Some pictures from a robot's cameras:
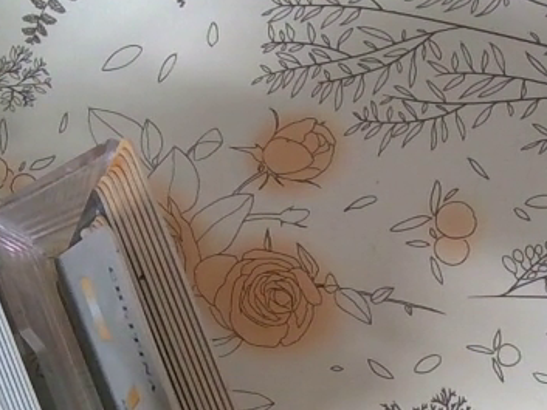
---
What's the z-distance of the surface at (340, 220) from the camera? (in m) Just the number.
0.159
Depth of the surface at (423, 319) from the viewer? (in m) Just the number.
0.153
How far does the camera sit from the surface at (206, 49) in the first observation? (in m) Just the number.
0.169
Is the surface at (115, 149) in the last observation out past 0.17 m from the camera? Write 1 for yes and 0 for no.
0
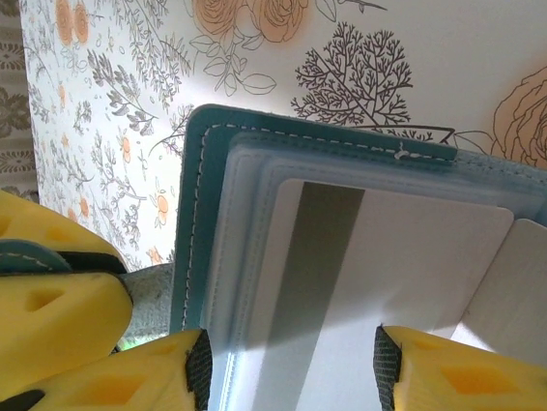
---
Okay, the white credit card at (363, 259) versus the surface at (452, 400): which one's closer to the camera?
surface at (452, 400)
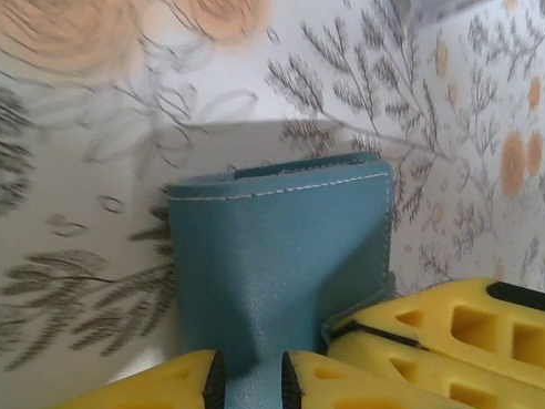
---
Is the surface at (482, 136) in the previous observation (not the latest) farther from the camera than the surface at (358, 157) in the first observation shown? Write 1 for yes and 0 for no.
0
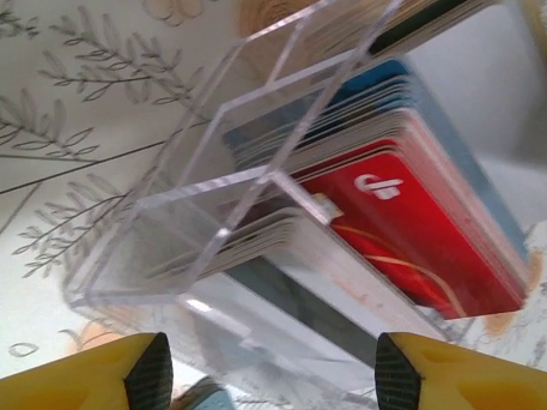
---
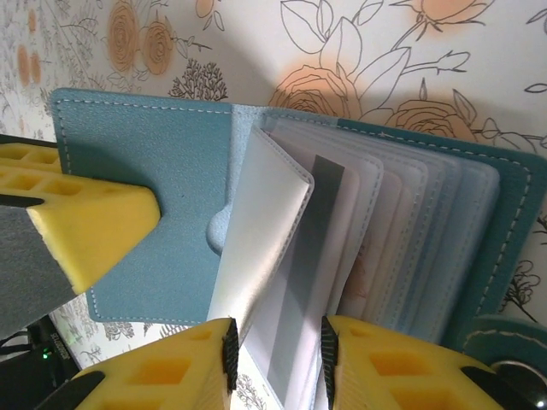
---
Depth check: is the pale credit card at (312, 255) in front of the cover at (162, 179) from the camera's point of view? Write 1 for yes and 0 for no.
1
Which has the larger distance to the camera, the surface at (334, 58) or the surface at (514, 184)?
surface at (334, 58)
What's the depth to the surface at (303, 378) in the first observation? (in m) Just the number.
0.158
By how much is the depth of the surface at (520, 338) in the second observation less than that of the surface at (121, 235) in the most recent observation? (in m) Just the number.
0.032
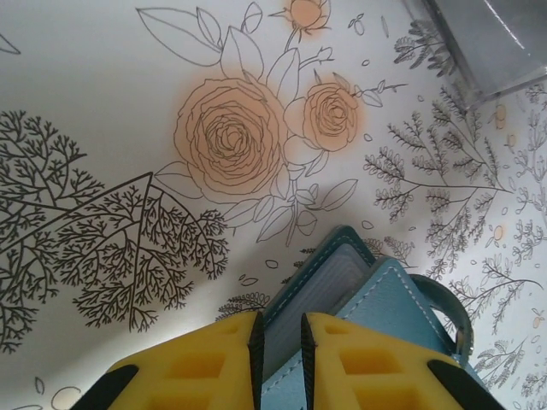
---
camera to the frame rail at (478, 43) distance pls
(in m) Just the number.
0.145
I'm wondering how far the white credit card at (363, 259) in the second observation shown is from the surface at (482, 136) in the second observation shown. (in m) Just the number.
0.046
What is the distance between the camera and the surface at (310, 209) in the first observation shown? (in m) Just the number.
0.161
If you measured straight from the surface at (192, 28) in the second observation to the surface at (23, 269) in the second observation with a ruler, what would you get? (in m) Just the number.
0.142
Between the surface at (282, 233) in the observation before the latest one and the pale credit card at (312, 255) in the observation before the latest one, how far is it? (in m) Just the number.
0.011
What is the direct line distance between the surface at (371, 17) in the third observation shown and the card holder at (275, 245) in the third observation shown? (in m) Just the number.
0.099
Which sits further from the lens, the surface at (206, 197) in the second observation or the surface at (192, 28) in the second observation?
surface at (192, 28) in the second observation
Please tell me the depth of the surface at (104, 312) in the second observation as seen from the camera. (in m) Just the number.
0.080
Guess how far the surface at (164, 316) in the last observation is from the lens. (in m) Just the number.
0.104
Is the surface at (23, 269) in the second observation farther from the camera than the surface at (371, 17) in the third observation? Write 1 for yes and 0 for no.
0
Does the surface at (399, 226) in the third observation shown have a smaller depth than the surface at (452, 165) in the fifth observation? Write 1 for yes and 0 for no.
0
